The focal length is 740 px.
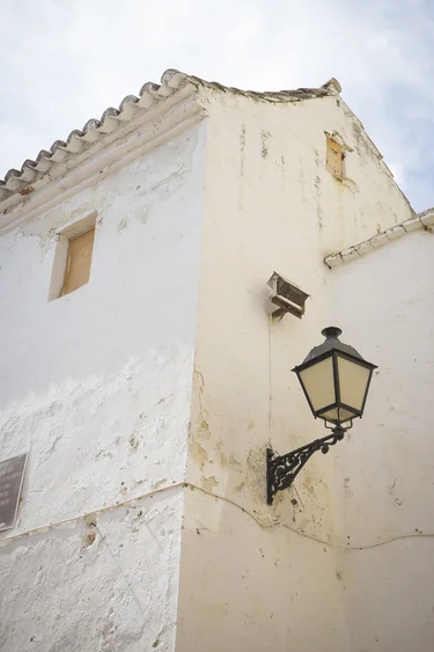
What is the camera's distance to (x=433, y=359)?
566cm

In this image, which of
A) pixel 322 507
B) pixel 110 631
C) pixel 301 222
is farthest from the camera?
pixel 301 222

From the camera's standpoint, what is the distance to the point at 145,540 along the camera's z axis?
4.68m

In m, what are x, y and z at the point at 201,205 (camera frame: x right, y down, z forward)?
(-0.12, -0.95, 5.86)

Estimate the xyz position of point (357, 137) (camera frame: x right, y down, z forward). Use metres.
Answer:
(1.62, -2.18, 8.57)

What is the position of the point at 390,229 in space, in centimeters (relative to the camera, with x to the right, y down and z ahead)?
(149, -82, 638)

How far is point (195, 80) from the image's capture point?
636 centimetres

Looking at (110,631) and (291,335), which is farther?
(291,335)

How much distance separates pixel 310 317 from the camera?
248 inches

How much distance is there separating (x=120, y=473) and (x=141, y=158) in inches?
120

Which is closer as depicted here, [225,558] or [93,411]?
[225,558]

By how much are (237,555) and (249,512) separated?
31 centimetres

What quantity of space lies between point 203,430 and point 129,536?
0.83 metres

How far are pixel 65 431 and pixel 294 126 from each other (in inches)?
150

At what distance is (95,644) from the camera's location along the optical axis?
4604 mm

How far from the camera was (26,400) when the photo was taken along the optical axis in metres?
6.31

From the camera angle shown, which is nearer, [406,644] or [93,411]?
[406,644]

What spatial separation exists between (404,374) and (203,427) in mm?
1779

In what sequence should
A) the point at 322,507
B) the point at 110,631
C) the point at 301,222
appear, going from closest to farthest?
the point at 110,631 < the point at 322,507 < the point at 301,222

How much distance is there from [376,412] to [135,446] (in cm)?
192

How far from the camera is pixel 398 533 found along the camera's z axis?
204 inches

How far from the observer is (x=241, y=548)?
4788 millimetres

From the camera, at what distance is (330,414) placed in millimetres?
4562
